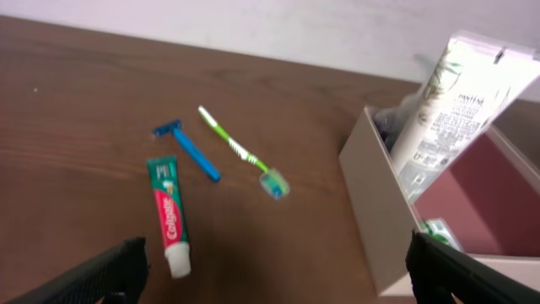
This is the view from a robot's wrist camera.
Question: What would you say the width of the toothpaste tube at 162,165 is (millimetres)? Reply in plain English.
Answer: The toothpaste tube at 162,165 is approximately 22 millimeters in width.

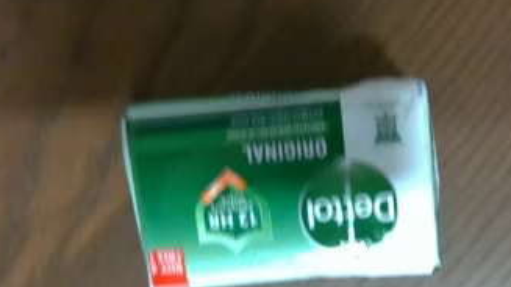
Question: What would you say the width of the green soap bar is (millimetres)? Reply in plain English.
Answer: The green soap bar is approximately 54 millimeters in width.

